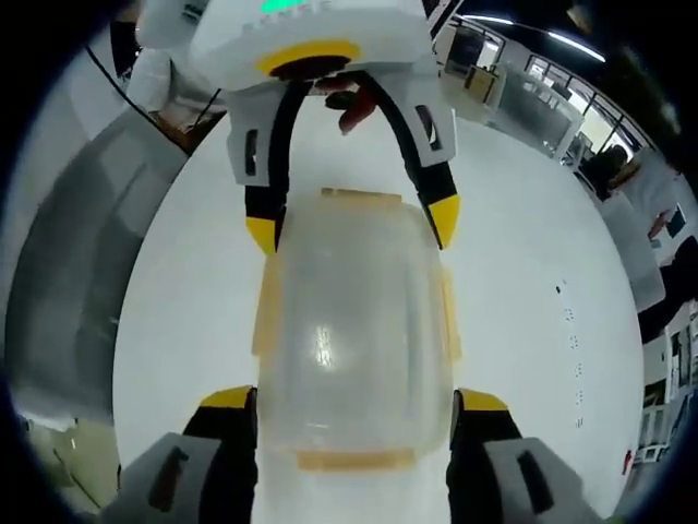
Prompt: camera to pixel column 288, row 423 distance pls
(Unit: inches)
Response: I'd estimate 5.2 in.

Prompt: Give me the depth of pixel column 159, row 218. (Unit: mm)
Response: 234 mm.

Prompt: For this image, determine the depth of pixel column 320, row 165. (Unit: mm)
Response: 285 mm.

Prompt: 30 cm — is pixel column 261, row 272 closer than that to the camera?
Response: Yes.

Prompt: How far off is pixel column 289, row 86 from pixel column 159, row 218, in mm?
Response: Estimated: 286 mm.

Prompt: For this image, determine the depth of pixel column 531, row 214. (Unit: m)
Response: That's 0.288 m.

